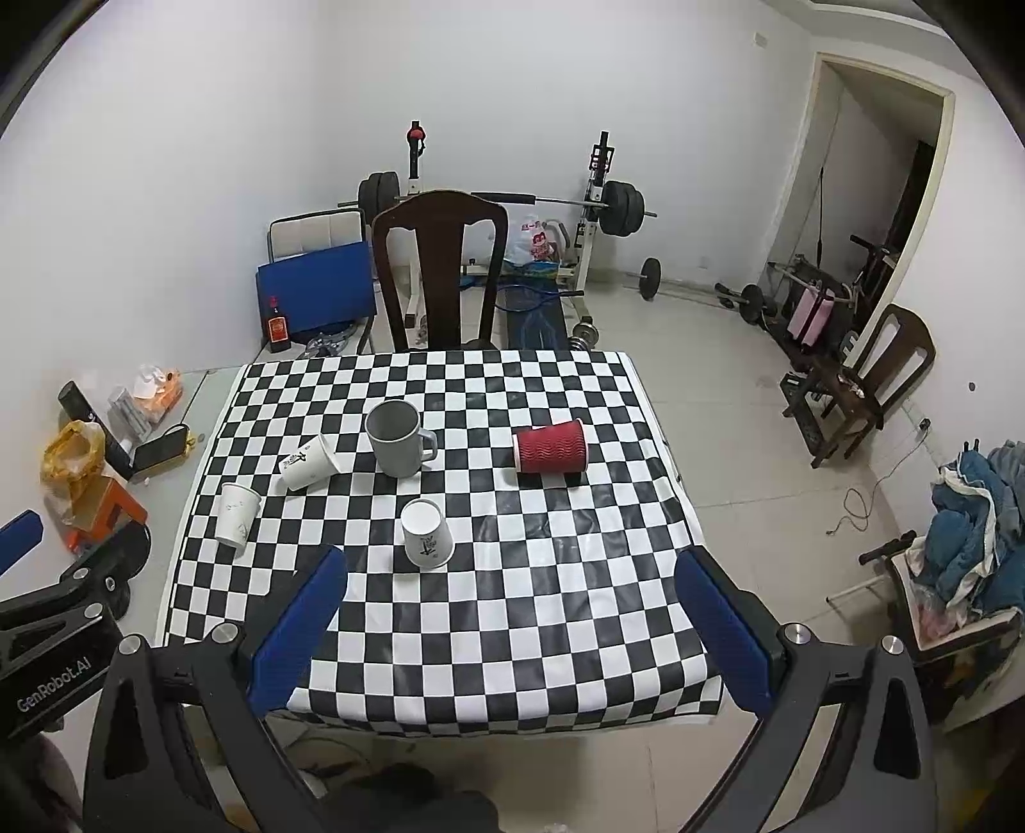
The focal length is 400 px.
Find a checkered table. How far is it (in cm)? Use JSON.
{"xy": [512, 641], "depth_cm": 46.3}
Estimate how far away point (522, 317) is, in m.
1.894
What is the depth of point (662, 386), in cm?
187.7
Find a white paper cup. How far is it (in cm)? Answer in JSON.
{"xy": [236, 514], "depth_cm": 48.1}
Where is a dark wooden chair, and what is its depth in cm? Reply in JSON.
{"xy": [441, 270], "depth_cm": 115.1}
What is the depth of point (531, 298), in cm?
196.5
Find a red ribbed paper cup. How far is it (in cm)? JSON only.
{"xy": [550, 446], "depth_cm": 59.3}
